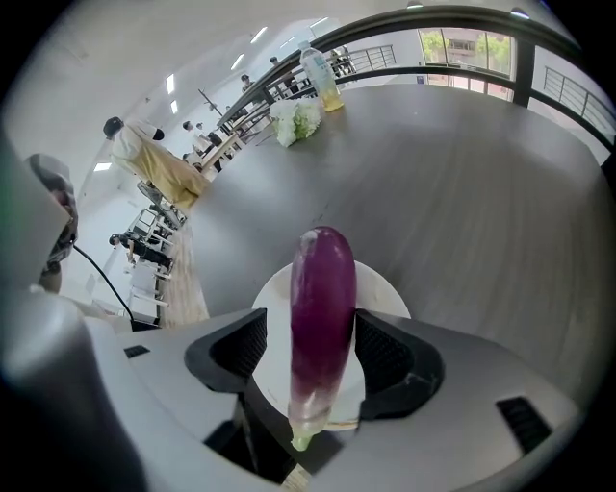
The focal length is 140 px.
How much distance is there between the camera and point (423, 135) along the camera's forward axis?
163 mm

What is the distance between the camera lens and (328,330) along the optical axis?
70mm

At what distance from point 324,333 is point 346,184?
7.10 inches

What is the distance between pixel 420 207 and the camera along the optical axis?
0.129m

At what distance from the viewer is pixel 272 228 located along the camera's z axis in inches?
8.59

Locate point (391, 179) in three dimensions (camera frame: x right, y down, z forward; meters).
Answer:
(0.104, -0.079, 0.160)

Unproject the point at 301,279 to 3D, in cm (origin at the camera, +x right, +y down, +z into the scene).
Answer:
(-0.3, 1.9, 7.6)

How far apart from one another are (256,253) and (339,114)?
0.415 m

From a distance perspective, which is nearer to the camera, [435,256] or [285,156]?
[435,256]

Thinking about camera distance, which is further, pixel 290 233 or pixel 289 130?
pixel 289 130

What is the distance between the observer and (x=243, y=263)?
0.700ft

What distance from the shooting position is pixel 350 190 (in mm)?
181

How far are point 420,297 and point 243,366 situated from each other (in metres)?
0.135

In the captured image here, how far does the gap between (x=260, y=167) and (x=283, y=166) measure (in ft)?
0.346

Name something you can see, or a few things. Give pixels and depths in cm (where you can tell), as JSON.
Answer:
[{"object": "white plate", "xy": [387, 287], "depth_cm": 10.9}, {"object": "eggplant", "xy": [322, 308], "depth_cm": 7.0}, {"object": "bare table", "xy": [471, 173]}]

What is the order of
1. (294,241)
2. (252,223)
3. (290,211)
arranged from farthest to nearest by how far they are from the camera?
(252,223) → (290,211) → (294,241)

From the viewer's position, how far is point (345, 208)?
0.569ft

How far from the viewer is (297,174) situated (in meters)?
0.258
